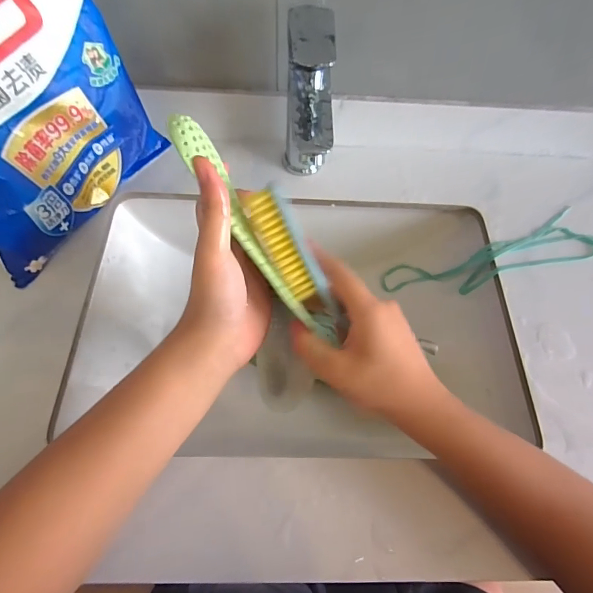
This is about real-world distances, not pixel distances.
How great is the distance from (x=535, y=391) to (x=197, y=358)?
314mm

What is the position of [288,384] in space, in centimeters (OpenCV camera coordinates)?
(-0.7, 8.5, 35.7)

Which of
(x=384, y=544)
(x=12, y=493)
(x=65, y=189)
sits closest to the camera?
(x=12, y=493)

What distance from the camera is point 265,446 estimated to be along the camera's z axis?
0.400 metres

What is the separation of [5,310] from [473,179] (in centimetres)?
55.1

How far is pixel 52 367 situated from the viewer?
0.350m

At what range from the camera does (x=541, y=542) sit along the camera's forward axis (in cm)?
25.9

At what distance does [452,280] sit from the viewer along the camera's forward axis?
0.482 m

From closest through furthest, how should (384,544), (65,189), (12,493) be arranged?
1. (12,493)
2. (384,544)
3. (65,189)

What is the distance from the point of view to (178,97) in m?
0.460

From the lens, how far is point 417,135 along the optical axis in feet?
1.797

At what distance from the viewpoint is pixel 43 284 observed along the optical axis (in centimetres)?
39.6

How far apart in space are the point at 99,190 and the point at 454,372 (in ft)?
1.481

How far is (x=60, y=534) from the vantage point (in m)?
0.225

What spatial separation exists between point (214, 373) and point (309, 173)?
1.026 ft

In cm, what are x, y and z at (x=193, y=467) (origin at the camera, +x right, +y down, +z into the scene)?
(-8.6, 14.3, 30.4)

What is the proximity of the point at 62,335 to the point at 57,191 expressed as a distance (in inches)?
5.46

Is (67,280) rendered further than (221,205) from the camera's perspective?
Yes

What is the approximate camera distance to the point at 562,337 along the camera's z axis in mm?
389

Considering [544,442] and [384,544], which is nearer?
[384,544]

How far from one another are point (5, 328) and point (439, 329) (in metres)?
0.474

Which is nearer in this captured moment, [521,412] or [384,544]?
[384,544]

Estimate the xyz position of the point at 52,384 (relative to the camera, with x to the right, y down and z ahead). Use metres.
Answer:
(-0.221, 0.081, 0.341)
